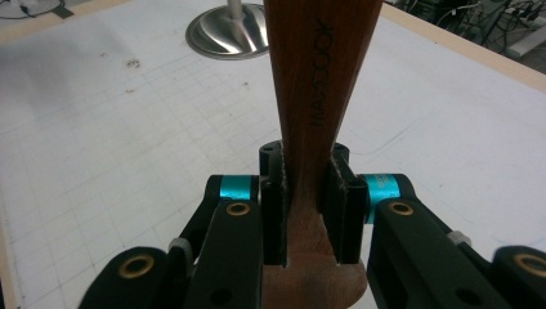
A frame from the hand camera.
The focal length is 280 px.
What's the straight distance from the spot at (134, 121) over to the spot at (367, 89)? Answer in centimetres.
25.8
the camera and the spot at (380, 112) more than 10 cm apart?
yes
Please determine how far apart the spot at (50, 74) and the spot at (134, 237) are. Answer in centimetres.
27.7
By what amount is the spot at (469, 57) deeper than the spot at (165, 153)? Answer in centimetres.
7.7
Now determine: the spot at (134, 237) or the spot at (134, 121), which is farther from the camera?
spot at (134, 121)
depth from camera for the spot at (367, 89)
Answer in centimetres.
31.6
